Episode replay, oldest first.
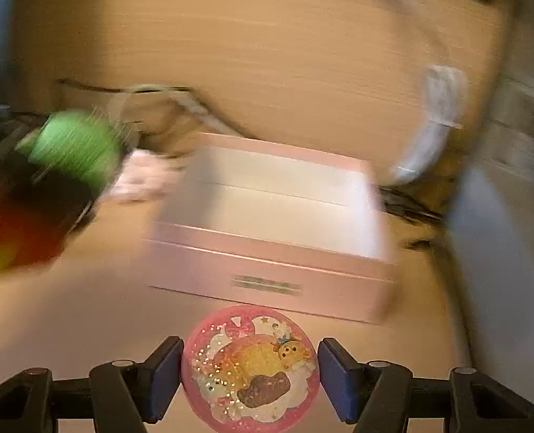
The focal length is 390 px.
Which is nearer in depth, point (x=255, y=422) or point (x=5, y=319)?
Point (x=255, y=422).
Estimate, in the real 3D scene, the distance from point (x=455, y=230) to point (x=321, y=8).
11.6 inches.
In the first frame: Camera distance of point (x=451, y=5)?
15.2 inches.
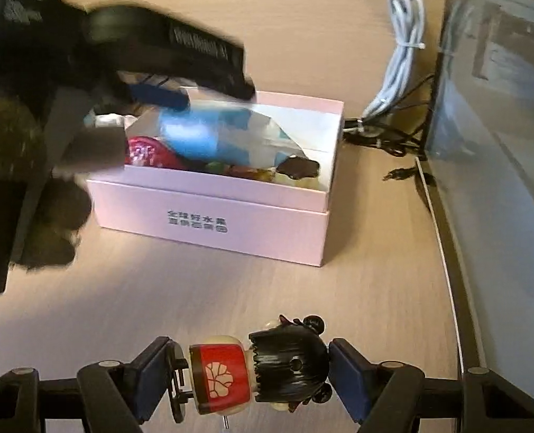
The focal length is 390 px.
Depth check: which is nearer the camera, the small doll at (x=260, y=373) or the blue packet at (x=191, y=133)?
The small doll.
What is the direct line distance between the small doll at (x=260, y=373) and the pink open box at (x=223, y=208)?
7.6 inches.
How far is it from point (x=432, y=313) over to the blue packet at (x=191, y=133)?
9.2 inches.
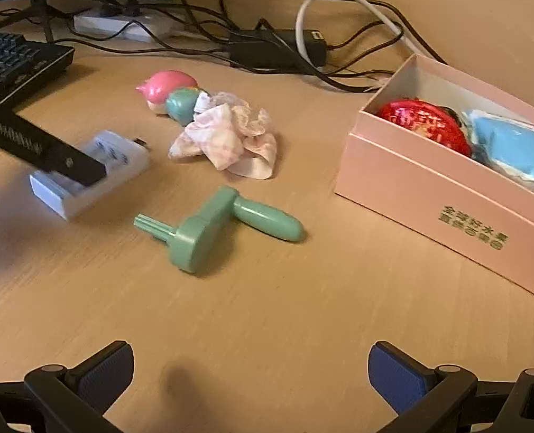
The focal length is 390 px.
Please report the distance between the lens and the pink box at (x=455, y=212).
9.6 inches.
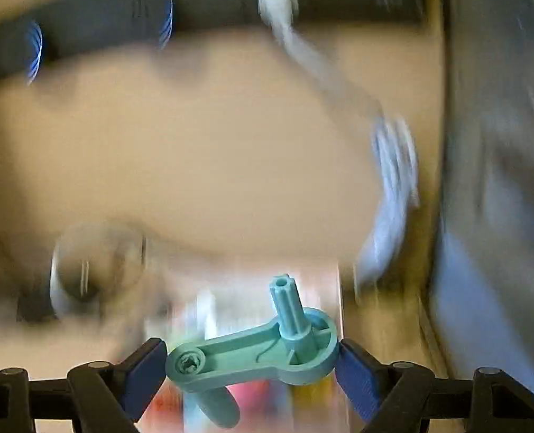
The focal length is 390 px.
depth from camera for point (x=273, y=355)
4.8 inches.
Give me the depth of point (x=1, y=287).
19.0 inches.
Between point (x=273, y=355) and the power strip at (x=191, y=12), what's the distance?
13.0 inches.
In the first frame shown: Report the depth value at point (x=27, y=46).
19.9 inches.
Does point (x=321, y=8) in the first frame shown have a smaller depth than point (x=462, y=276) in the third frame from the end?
No.
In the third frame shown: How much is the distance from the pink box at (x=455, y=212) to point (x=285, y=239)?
4.5 inches.
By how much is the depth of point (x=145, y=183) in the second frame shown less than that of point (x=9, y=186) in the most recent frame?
4.7 inches.
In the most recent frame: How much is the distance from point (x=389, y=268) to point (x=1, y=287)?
20.8 inches.
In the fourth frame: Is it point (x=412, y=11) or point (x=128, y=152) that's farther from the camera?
Point (x=128, y=152).
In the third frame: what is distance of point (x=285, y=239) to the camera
9.6 inches.
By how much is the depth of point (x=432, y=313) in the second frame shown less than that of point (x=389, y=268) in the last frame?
6.4 inches.
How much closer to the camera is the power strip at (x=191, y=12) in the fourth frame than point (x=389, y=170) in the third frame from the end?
4.6 inches.
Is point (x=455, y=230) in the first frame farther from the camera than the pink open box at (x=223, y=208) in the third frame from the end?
Yes.
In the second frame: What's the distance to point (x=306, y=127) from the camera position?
18.0 inches.
